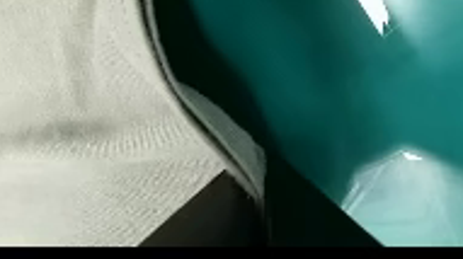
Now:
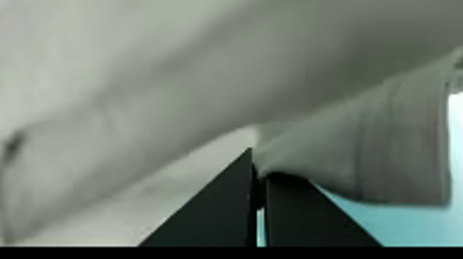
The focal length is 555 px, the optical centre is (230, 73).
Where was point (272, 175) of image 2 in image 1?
on the gripper
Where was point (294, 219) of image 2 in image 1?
on the gripper
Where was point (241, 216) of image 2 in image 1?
on the gripper
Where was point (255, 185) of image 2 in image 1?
on the gripper
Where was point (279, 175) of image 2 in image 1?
on the gripper
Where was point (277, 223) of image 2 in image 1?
on the gripper
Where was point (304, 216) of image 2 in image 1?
on the gripper
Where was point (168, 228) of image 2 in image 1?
on the gripper
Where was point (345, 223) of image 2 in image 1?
on the gripper
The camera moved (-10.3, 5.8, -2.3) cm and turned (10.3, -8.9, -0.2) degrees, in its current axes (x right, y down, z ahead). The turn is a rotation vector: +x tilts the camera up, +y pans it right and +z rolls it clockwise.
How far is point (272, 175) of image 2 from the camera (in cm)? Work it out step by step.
Match in image 1: it moves with the camera, so can't triangulate
Depth ≈ 14.2 cm
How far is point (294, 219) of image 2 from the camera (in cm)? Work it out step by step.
Match in image 1: it moves with the camera, so can't triangulate
Depth ≈ 11.6 cm
